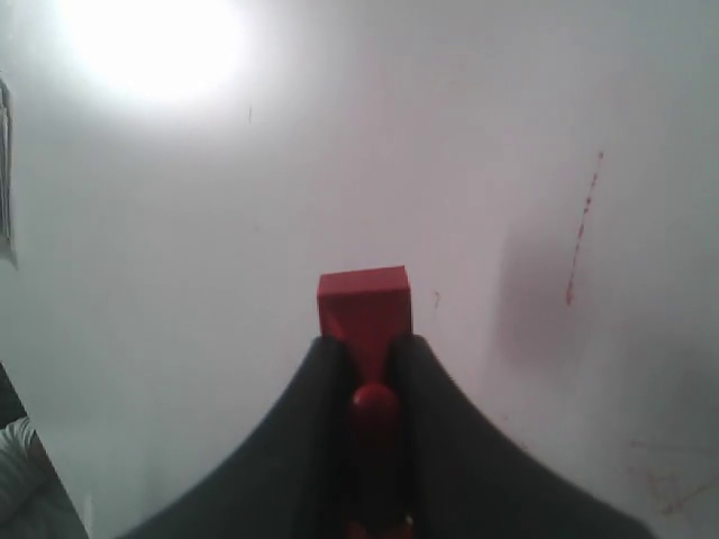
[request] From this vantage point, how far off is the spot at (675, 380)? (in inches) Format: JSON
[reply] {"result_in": 4.4}
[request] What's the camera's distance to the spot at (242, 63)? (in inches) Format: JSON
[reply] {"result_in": 8.1}
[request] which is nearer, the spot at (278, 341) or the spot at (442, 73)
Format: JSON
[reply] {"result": "spot at (442, 73)"}
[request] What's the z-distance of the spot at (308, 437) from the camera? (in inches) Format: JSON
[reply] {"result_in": 3.2}
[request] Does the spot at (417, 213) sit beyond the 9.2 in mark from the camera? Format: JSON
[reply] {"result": false}
